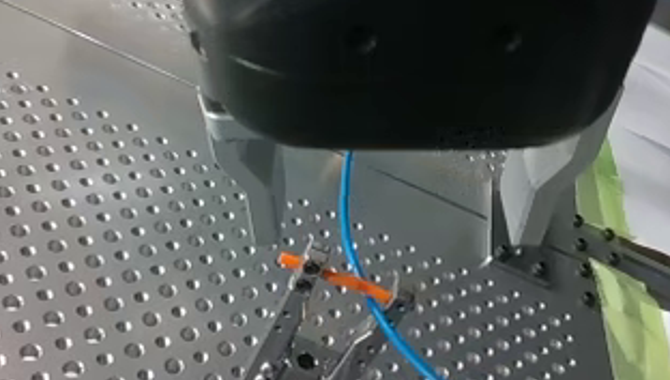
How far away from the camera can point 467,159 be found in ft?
1.802

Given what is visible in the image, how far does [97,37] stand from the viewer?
1.576ft

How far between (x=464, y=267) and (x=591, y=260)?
12.8 centimetres

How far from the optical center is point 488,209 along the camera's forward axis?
1.670 feet

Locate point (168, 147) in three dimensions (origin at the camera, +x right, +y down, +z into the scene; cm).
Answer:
(-10.8, -2.8, 42.6)

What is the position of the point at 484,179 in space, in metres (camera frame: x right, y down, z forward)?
(0.124, -0.009, 0.538)

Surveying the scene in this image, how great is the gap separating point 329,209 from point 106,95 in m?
0.166

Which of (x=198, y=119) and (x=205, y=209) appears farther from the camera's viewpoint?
(x=198, y=119)

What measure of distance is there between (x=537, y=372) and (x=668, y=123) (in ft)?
1.740

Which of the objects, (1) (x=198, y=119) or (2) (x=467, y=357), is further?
(1) (x=198, y=119)

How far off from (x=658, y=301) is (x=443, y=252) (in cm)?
19.8

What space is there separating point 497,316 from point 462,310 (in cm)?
2.6

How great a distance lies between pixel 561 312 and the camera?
454 millimetres

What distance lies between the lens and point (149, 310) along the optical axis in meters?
0.334

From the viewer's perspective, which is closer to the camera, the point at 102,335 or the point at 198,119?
the point at 102,335

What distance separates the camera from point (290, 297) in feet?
0.581

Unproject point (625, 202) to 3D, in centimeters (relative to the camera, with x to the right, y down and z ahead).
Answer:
(26.9, 1.2, 59.9)

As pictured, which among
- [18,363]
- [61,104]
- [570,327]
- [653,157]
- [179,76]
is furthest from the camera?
[653,157]

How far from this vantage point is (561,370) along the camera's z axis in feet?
1.362

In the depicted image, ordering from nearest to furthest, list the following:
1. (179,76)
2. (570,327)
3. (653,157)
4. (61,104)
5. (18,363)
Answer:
(18,363) → (61,104) → (570,327) → (179,76) → (653,157)

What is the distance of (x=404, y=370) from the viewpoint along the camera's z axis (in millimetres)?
366

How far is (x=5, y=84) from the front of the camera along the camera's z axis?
0.411m

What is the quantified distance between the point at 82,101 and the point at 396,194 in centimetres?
22.2
